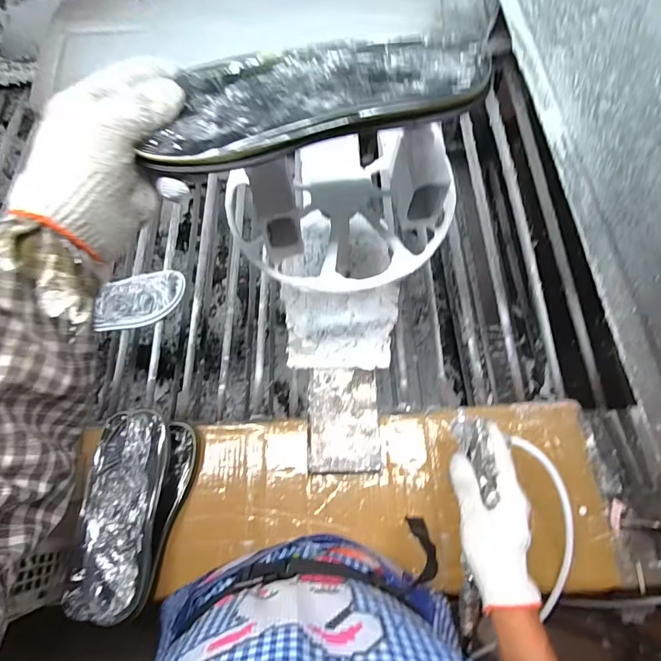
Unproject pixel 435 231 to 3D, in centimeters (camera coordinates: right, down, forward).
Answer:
(12.5, -11.8, 48.1)

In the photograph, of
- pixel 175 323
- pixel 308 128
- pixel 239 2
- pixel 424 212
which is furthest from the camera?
pixel 175 323

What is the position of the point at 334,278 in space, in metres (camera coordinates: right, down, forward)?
(0.004, -0.059, 0.464)

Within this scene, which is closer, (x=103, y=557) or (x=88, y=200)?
(x=88, y=200)

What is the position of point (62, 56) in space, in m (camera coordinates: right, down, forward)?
(-0.669, -0.685, 1.012)

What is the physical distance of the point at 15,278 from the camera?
24.4 centimetres

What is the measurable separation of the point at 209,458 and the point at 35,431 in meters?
0.372

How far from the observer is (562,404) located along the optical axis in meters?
0.642

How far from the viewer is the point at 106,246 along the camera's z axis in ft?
0.923

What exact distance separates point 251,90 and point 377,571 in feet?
1.498

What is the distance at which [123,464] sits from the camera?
0.594m

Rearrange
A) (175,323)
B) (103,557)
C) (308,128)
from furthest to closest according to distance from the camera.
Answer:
(175,323) → (103,557) → (308,128)

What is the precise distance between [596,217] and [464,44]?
1.397 ft

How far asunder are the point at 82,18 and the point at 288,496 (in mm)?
1303

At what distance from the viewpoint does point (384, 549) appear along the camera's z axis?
57.5 cm

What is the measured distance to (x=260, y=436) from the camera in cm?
63.4

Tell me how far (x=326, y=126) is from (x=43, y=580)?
649mm

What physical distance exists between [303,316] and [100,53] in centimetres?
90.3

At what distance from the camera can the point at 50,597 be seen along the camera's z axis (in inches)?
20.22

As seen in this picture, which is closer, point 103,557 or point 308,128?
point 308,128

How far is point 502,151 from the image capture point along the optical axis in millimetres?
911

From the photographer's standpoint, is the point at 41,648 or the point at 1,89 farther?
the point at 1,89

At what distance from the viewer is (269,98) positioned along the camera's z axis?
0.307 metres
